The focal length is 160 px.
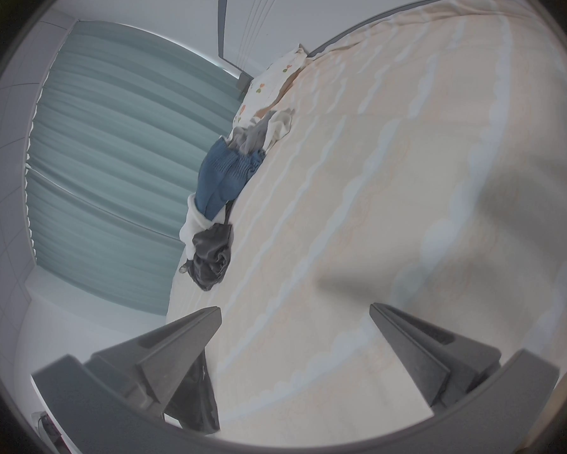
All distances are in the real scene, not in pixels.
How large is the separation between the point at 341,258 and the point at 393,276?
42 mm

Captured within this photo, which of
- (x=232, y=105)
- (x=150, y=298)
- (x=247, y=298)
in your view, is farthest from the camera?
(x=150, y=298)

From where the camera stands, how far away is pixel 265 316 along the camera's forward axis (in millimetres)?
169

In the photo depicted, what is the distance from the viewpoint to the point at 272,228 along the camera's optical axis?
8.82 inches

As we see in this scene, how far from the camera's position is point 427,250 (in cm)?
7.3

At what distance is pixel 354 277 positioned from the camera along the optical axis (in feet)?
0.35

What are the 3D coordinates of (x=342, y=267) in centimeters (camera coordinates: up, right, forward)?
(-3.0, 4.4, 11.6)

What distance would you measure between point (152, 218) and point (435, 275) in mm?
2010

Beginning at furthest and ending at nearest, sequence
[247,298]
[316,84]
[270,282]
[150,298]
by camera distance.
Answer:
[150,298] > [316,84] > [247,298] > [270,282]

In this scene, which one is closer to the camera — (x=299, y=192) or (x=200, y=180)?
(x=299, y=192)

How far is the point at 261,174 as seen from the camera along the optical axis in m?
0.34

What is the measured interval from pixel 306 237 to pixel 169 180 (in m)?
1.69

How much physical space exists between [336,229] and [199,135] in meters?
1.61

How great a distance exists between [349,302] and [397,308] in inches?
1.30

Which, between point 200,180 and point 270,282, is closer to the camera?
point 270,282

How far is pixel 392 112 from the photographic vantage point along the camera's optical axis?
0.386ft

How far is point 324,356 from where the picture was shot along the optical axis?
98 millimetres

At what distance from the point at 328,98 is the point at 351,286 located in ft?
0.96

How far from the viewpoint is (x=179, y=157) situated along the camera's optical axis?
4.222 feet

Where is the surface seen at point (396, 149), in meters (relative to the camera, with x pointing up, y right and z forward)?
(0.062, 0.090, 0.106)

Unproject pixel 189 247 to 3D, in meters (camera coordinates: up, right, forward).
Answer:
(-0.054, -0.247, 0.396)

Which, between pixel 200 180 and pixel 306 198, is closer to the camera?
pixel 306 198

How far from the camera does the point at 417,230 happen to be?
3.19 inches
